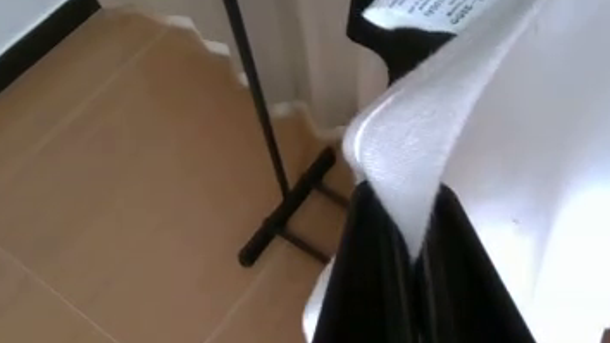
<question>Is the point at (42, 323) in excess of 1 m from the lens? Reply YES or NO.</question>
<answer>YES</answer>
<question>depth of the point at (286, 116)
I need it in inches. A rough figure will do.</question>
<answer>about 65 in</answer>
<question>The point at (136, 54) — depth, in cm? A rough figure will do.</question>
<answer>about 189 cm</answer>
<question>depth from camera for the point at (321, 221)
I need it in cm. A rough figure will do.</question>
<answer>about 144 cm</answer>
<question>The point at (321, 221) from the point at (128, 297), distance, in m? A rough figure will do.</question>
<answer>about 0.52 m</answer>
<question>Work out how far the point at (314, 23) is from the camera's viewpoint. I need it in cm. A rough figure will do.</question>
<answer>about 123 cm</answer>
